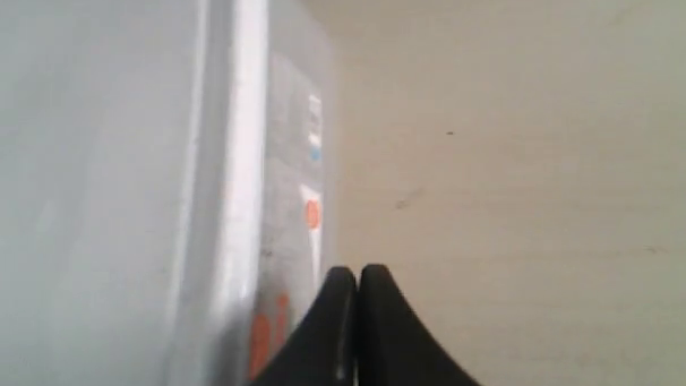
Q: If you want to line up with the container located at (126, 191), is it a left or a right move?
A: left
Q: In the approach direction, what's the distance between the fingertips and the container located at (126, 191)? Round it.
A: 0.03 meters
